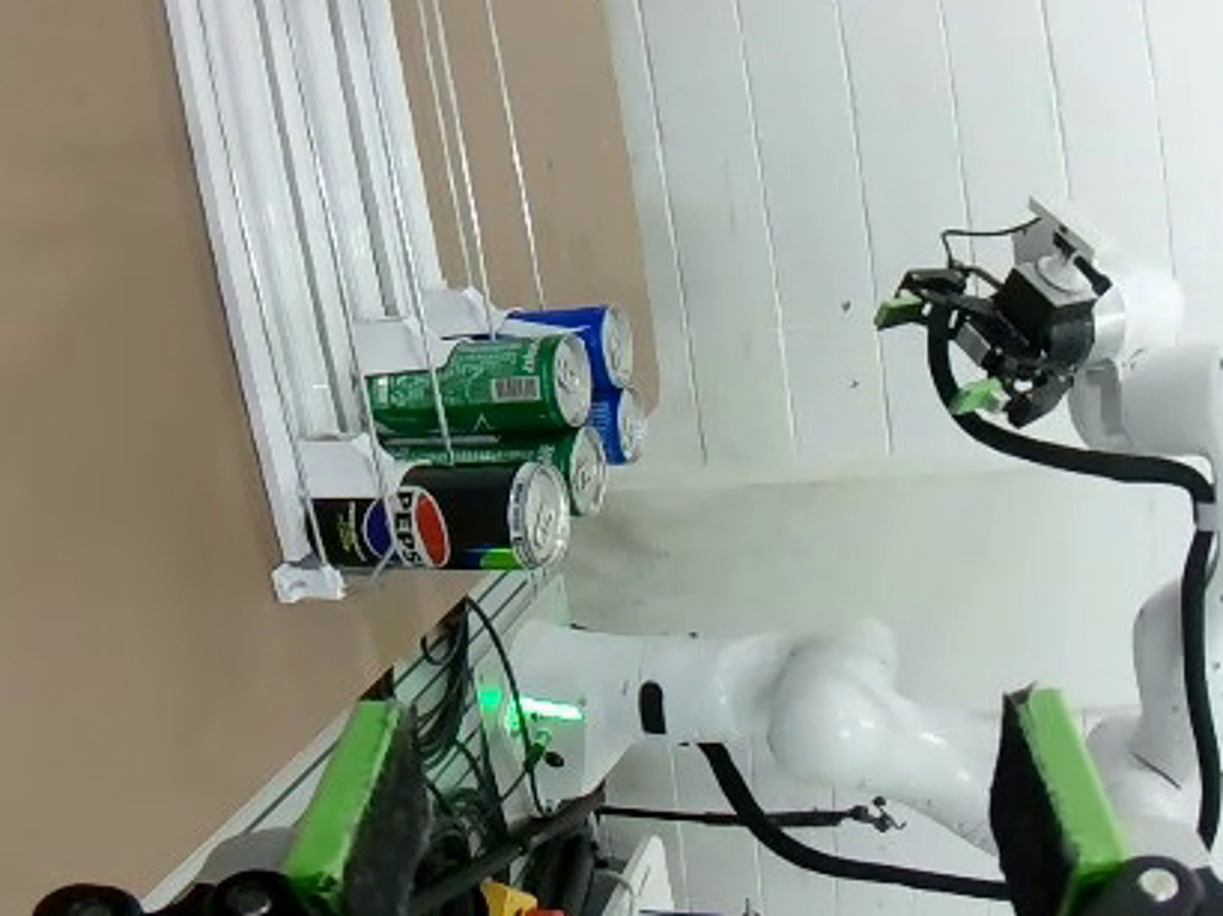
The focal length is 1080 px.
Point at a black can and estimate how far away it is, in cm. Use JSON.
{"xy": [463, 517], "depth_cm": 53.1}
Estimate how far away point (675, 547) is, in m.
2.18
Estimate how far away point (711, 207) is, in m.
2.03
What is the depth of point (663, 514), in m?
2.19
